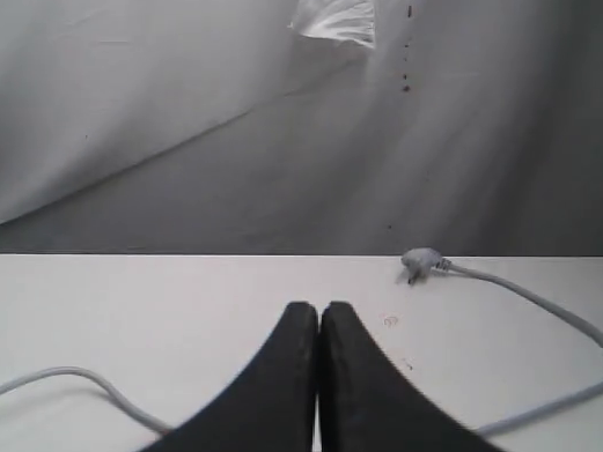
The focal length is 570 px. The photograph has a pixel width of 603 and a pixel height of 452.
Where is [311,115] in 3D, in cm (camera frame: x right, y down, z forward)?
(1.7, -18.1, 92.6)

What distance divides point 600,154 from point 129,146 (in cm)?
78.1

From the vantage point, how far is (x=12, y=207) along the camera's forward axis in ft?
3.304

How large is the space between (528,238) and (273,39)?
56.2 cm

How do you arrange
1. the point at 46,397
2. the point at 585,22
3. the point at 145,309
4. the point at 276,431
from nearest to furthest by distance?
the point at 276,431
the point at 46,397
the point at 145,309
the point at 585,22

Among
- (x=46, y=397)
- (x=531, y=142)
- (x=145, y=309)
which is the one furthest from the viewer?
(x=531, y=142)

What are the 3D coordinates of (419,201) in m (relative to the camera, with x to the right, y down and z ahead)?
(0.206, -0.042, 0.989)

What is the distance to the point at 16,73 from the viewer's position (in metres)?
0.891

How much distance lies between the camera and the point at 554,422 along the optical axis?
0.480 m

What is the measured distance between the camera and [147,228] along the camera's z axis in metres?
1.034

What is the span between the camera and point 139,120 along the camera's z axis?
93.6cm

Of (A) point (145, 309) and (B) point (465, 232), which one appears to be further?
(B) point (465, 232)

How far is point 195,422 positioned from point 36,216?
3.483 ft

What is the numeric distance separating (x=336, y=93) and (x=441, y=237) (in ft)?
1.065

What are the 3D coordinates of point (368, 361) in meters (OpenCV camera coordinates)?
(0.011, 0.021, 0.090)

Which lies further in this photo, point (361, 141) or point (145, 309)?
point (361, 141)

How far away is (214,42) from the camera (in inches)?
34.24

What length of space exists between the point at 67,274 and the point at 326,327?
67.0 centimetres

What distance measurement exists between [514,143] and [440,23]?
0.236 meters

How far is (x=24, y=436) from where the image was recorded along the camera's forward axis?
486mm

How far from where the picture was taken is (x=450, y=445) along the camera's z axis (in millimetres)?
65

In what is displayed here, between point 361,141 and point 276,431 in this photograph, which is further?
point 361,141

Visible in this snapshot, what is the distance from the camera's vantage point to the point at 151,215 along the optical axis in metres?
1.023
